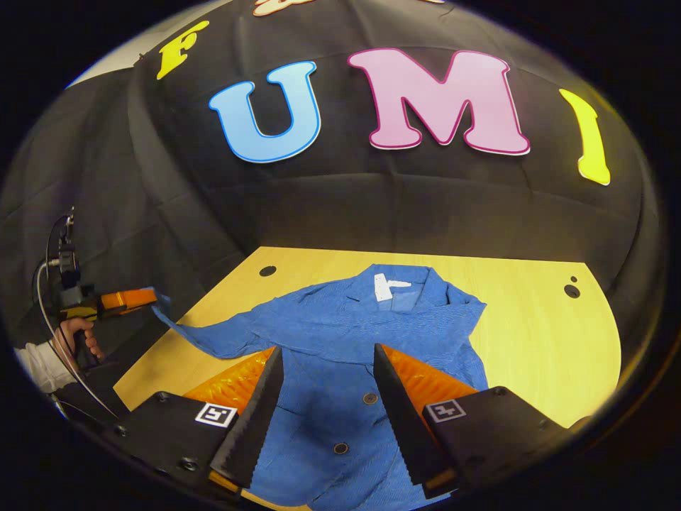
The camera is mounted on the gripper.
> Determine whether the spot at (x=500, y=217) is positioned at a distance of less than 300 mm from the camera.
Nope.
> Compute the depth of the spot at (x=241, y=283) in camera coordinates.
627 mm.
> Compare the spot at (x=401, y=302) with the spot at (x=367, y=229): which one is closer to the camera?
The spot at (x=401, y=302).
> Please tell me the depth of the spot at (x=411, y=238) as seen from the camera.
596 mm.
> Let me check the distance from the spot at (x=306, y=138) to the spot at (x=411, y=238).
399 mm.
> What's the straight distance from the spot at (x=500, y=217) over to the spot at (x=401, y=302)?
344 mm.
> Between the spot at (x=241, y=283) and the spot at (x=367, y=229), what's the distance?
409 mm.
